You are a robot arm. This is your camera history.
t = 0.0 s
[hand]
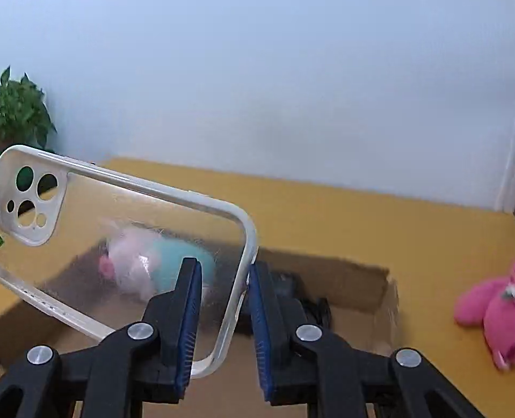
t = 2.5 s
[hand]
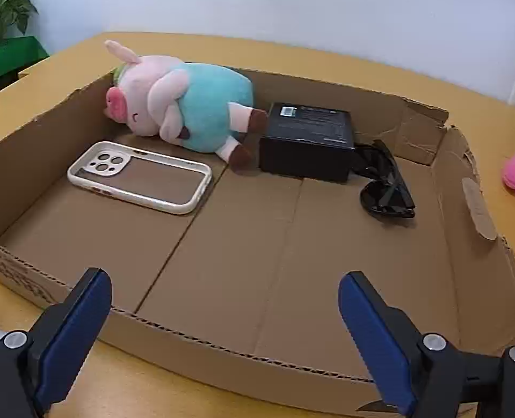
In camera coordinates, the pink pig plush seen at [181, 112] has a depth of 32.9 cm.
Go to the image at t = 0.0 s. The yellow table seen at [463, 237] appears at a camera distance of 69.1 cm.
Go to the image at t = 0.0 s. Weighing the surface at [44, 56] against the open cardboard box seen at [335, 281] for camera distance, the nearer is the open cardboard box seen at [335, 281].
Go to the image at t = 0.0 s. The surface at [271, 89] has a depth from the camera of 87.7 cm.
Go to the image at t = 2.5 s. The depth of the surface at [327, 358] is 21.0 cm.
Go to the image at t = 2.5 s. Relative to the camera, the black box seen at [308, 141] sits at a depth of 33.1 cm.
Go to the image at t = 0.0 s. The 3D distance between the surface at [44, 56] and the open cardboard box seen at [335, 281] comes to 130.2 cm.
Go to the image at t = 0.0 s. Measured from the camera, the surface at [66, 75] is 101.4 cm away.
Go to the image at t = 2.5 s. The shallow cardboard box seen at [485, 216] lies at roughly 23.6 cm from the camera.
